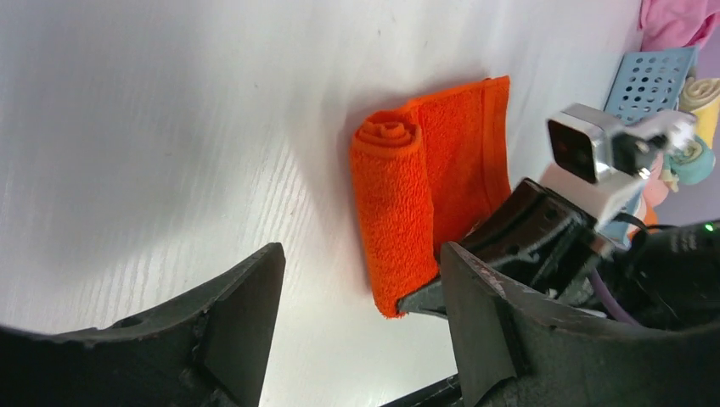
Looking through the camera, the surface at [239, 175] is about 7 inches away.
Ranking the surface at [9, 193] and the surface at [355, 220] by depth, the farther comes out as the surface at [355, 220].
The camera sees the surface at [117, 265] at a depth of 6 inches.
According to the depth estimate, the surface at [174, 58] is 5 inches from the camera.
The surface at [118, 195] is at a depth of 5 inches.
